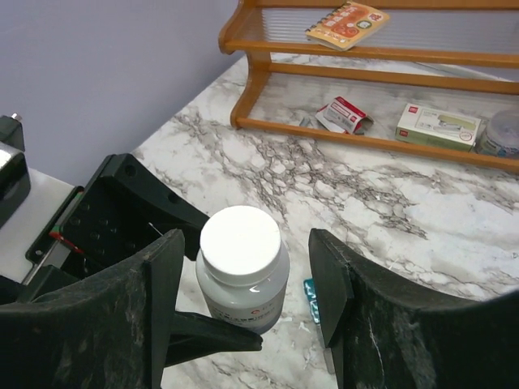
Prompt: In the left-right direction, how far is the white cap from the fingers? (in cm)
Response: 0.3cm left.

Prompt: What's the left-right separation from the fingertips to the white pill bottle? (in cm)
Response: 0.2cm left.

